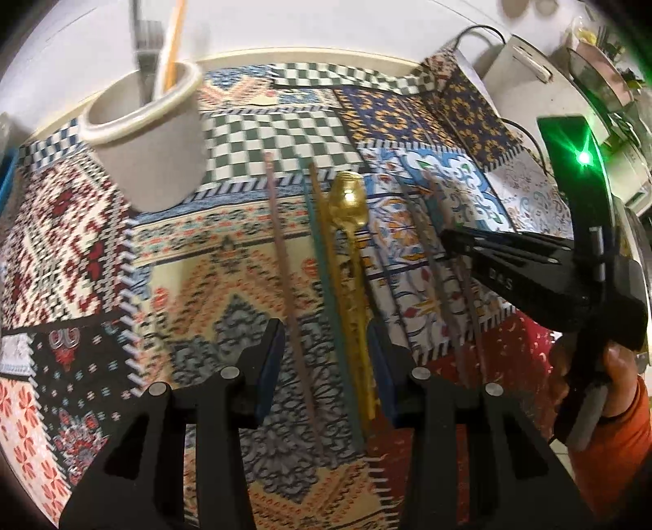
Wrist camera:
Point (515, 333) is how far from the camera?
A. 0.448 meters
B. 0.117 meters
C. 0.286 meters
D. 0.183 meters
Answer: D. 0.183 meters
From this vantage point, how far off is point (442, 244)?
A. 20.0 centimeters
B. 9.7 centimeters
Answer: A. 20.0 centimeters
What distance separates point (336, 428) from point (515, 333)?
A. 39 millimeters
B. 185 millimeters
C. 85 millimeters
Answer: B. 185 millimeters
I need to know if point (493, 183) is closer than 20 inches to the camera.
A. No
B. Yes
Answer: B. Yes
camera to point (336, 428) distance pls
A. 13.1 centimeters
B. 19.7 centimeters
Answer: A. 13.1 centimeters
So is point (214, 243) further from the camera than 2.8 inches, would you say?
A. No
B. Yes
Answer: B. Yes
